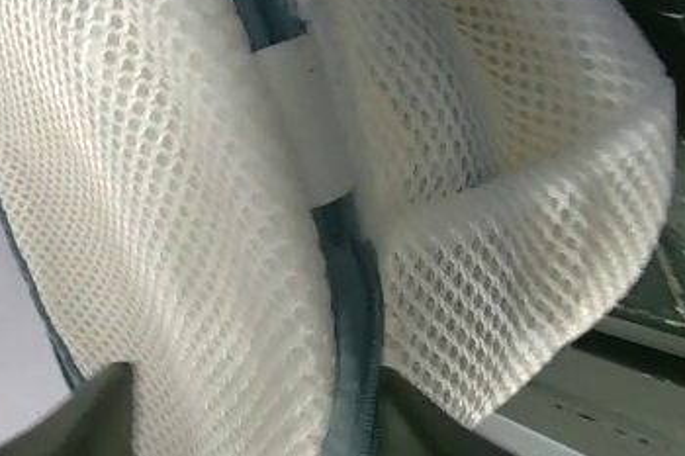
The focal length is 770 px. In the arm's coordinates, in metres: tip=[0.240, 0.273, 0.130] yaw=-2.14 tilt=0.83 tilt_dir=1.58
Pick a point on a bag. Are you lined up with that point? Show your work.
Bag: pixel (271, 194)
Where the gripper would land if it went straight down: (249, 376)
Error right in the picture ≈ -0.013 m (measured parallel to the ground, though from here the point appears right of the landing spot)
Error up in the picture ≈ 0.035 m
Picture right, in the arm's axes = (cos(yaw), sin(yaw)) = (cos(-2.14), sin(-2.14)) = (-0.539, -0.842)
Picture up, in the arm's axes = (-sin(yaw), cos(yaw)) = (0.842, -0.539)
Move = error right * picture right + error up * picture up = -0.013 * (-0.539, -0.842) + 0.035 * (0.842, -0.539) = (0.036, -0.008) m
New position = tip + move = (0.240, 0.273) + (0.036, -0.008) = (0.276, 0.265) m
Distance to move = sqrt(0.036^2 + (-0.008)^2) = 0.037 m
Lined up (within 0.02 m)? 0.037 >= 0.02, so no
